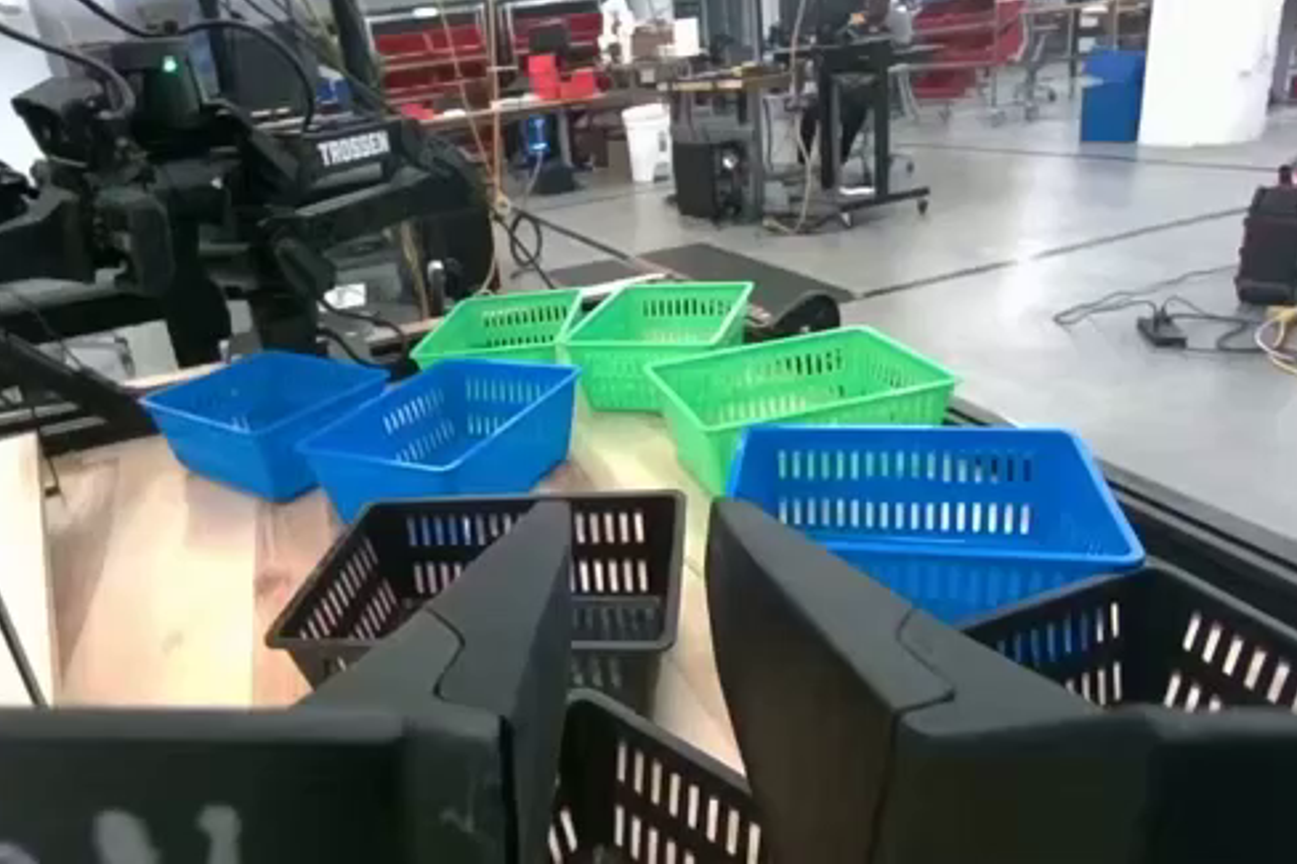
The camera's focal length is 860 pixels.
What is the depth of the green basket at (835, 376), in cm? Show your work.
Physical size ≈ 16.0 cm
Edges: (674, 433), (917, 356)
Apparent size = √((917 - 674)² + (433 - 356)²) = 255 px
Distance from the camera = focal length × physical size / apparent size = 860 × 16.0 / 255 = 54.0 cm
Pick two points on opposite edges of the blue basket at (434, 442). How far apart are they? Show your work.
Physical size ≈ 17.2 cm
Edges: (308, 455), (573, 410)
Apparent size = √((573 - 308)² + (455 - 410)²) = 269 px
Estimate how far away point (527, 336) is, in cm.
76.9
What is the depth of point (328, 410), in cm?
60.6
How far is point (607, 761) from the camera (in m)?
0.28
